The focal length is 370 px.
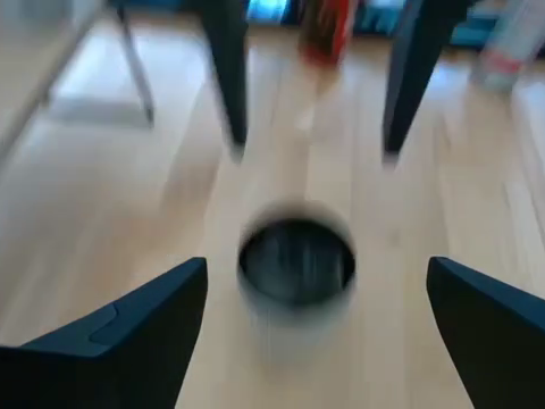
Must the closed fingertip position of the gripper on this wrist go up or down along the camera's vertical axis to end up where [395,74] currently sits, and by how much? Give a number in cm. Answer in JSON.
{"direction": "up", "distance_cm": 7.8}

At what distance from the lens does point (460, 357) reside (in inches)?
3.39

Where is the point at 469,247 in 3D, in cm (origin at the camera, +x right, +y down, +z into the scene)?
(18.7, 4.0, 34.4)

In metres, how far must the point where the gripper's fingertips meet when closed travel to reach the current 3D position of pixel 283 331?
0.208

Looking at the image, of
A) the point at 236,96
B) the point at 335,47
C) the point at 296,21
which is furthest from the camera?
the point at 296,21

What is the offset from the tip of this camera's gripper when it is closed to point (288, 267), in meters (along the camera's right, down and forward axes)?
(-0.004, 0.009, 0.062)

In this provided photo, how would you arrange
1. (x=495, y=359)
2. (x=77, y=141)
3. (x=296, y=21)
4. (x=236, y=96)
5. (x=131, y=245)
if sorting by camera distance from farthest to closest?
(x=296, y=21)
(x=77, y=141)
(x=131, y=245)
(x=236, y=96)
(x=495, y=359)

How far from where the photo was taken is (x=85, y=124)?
0.416 m

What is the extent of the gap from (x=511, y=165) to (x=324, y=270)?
0.342m

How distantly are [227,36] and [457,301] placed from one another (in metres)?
0.126

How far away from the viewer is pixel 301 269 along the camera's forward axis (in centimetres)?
17.0

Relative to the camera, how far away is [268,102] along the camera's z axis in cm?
44.1

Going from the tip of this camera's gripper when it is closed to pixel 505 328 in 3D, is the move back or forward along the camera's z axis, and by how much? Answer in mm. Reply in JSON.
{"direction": "back", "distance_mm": 39}

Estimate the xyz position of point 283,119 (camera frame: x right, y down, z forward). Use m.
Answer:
(0.013, -0.098, 0.427)

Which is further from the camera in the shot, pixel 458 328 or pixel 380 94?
pixel 380 94

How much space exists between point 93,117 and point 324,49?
0.283 meters

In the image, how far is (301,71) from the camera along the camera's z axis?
1.552 ft

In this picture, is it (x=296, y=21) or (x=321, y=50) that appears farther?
(x=296, y=21)

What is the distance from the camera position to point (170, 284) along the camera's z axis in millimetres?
86

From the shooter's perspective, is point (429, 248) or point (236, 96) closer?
point (236, 96)

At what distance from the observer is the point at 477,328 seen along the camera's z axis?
7.9cm

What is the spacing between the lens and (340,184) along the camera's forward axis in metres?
0.380

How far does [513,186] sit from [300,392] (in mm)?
306

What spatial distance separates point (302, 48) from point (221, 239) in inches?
11.01

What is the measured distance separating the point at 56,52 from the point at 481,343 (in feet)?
0.967

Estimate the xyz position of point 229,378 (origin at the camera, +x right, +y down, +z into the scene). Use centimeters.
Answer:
(-3.2, 13.3, 27.9)

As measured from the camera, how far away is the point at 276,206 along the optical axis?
0.363m
